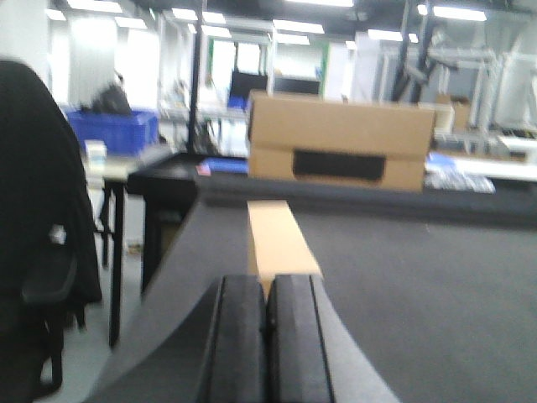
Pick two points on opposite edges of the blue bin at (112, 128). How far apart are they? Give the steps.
Real span: about 16.3 cm
Edge pixels: (112, 114), (112, 154)
Span in pixels = 154 - 114 = 40 px
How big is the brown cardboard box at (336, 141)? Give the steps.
Real span: about 46.7 cm
Edge pixels: (250, 134), (428, 149)
Span in pixels = sqrt((428 - 250)^2 + (149 - 134)^2) = 179 px
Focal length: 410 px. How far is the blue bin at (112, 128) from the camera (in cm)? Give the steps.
Distance from the camera = focal length * real span / span in pixels = 410 * 16.3 / 40 = 167.1 cm
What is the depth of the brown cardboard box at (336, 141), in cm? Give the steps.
Distance from the camera = focal length * real span / span in pixels = 410 * 46.7 / 179 = 107.0 cm
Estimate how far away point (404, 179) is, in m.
1.117
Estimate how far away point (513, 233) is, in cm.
104.4
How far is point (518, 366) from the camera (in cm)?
50.3
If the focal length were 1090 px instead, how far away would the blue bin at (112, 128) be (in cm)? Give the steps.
Distance from the camera = focal length * real span / span in pixels = 1090 * 16.3 / 40 = 444.2 cm
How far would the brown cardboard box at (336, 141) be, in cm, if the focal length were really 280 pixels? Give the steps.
Distance from the camera = focal length * real span / span in pixels = 280 * 46.7 / 179 = 73.1 cm
